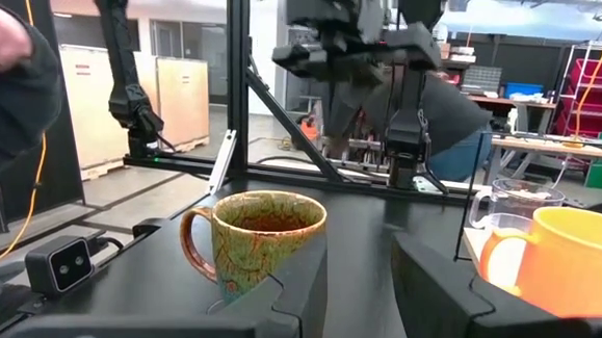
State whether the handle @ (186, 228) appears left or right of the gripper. left
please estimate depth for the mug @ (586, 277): 23.9cm
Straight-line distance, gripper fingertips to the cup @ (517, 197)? 32.8cm
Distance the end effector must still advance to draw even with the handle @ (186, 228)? 19.6cm
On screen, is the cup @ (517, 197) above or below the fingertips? above
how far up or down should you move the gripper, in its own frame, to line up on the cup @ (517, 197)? down by 8.4cm
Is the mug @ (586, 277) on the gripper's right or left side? right
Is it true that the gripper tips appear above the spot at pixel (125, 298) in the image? yes
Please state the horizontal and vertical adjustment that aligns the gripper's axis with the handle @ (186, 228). left by 14.8cm and down by 9.7cm
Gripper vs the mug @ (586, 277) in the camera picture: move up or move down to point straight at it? down
